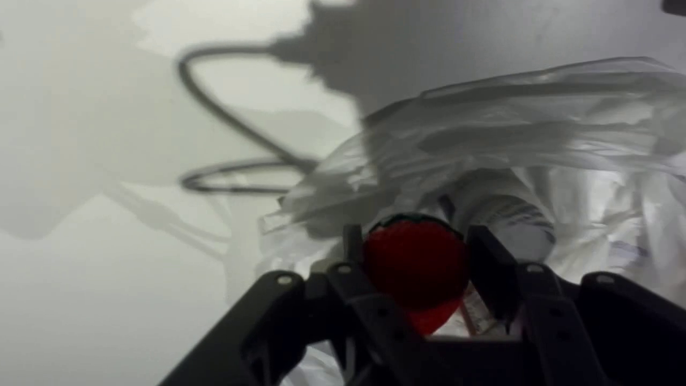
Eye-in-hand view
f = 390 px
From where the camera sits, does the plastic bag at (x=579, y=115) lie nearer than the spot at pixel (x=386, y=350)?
no
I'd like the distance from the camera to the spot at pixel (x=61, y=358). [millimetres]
I'd estimate 349 millimetres.
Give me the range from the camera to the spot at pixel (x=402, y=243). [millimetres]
It's roughly 152 millimetres from the lens.
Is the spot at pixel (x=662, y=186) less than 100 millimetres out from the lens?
no
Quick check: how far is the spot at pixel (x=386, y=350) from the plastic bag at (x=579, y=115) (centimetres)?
Approximately 21.3 centimetres.
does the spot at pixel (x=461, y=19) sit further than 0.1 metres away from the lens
yes
